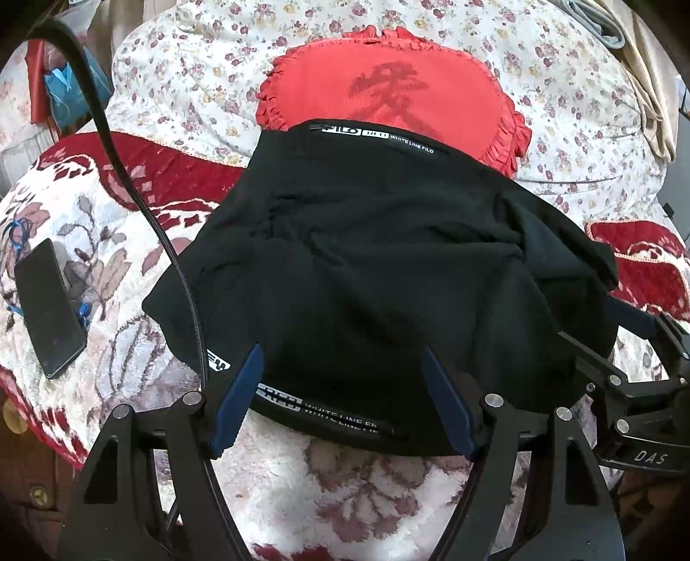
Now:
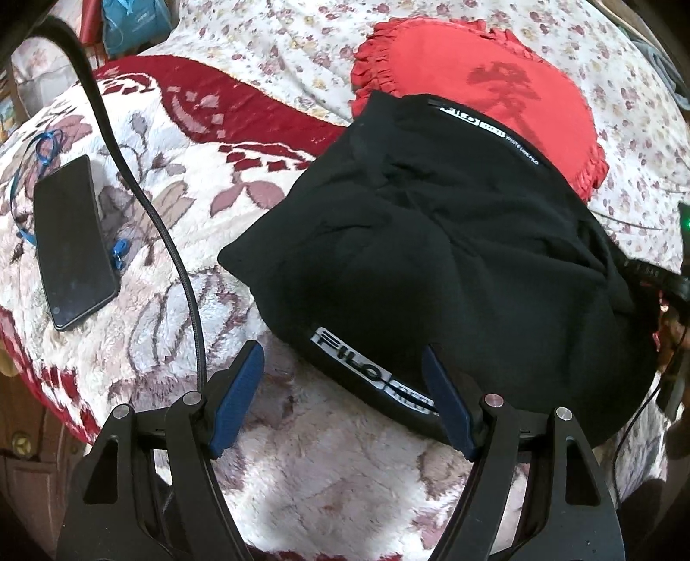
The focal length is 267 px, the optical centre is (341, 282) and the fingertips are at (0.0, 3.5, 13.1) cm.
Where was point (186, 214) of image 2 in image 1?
[125, 276]
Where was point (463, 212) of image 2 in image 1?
[343, 224]
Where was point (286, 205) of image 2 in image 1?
[184, 256]
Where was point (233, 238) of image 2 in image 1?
[150, 290]
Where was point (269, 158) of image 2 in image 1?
[187, 215]
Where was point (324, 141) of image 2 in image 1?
[231, 188]
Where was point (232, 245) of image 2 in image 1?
[149, 296]
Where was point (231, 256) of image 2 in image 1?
[150, 304]
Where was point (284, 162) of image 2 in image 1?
[198, 215]
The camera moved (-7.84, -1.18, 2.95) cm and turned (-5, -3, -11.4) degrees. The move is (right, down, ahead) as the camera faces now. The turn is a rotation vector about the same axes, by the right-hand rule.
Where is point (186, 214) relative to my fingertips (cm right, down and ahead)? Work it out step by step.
Same point in image 1: (125, 276)
Lens distortion: too large to triangulate
Estimated depth ≈ 19.2 cm
Right of the camera ≈ -13.0 cm
Down from the camera ≈ -5.7 cm
Offset = (right, down, depth) - fingertips = (-13.0, -5.7, 19.2) - (0.0, 3.5, 13.1) = (-13.0, -9.2, 6.1) cm
Is that point where the fingertips would close? no
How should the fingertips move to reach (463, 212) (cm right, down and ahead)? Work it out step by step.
Same point in image 1: (343, 224)
Lens distortion: too large to triangulate
Estimated depth ≈ 19.8 cm
Right of the camera ≈ 10.1 cm
Down from the camera ≈ -5.8 cm
Offset = (right, down, depth) - fingertips = (10.1, -5.8, 19.8) - (0.0, 3.5, 13.1) = (10.1, -9.3, 6.7) cm
Is that point where the fingertips would close? no
